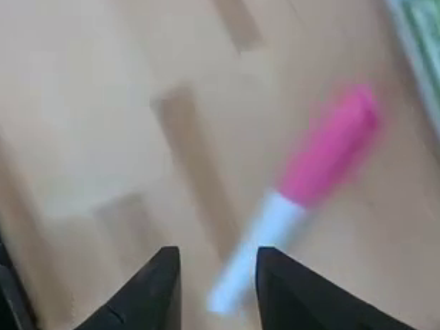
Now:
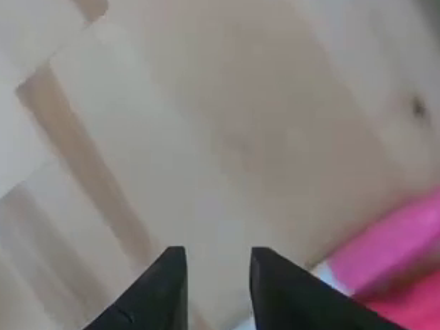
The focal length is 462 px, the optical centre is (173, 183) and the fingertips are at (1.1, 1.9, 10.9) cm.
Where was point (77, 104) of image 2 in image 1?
[211, 129]
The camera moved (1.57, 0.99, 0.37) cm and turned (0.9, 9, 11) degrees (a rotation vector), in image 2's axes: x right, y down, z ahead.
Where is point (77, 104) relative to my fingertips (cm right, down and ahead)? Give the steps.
Match in image 1: (211, 129)
Lens distortion: small
Corrected for the turn = (211, 129) rotated by (-0.9, -9, -11) degrees = (128, 137)
Parallax in x = 128 - 77 = 51 px
Pixels from centre = 128 - 173 = -45 px
Depth = (focal length * move right - pixels from centre * move ahead) / parallax = (462 * 1.57 - (-45) * 0.37) / 51 = (725.34 - (-16.65)) / 51 = 741.99 / 51 = 14.5 cm
Right of the camera = (x - centre x) * depth / focal length = (77 - 173) * 14.5 / 462 = -3.0 cm
Down from the camera = (y - centre y) * depth / focal length = (104 - 183) * 14.5 / 462 = -2.5 cm
Offset = (right, down, depth) - fingertips = (-3.0, -2.5, 14.5) - (1.1, 1.9, 10.9) = (-4.1, -4.4, 3.6) cm
Between the fingers? no
